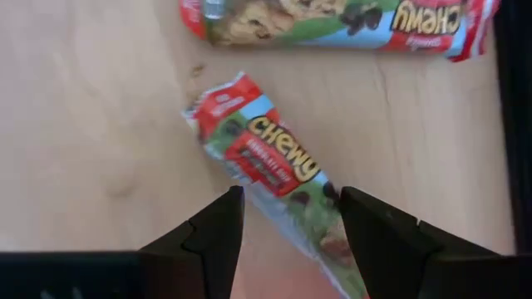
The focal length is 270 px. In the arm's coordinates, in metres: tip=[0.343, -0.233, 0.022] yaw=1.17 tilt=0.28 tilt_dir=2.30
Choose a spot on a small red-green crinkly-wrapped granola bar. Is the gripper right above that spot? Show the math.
Small red-green crinkly-wrapped granola bar: at (270, 166)
Where the gripper would land: (292, 195)
Error right in the picture ≈ -0.008 m
Error up in the picture ≈ 0.012 m
Picture right, in the arm's axes = (cos(yaw), sin(yaw)) = (cos(1.17), sin(1.17)) = (0.390, 0.921)
Picture up, in the arm's axes = (-sin(yaw), cos(yaw)) = (-0.921, 0.390)
Move = error right * picture right + error up * picture up = -0.008 * (0.390, 0.921) + 0.012 * (-0.921, 0.390) = (-0.014, -0.003) m
Goal = tip + move = (0.343, -0.233) + (-0.014, -0.003) = (0.329, -0.236) m
Length of the move = sqrt((-0.014)^2 + (-0.003)^2) = 0.014 m
Lined up (within 0.02 m)? 0.014 < 0.02, so yes
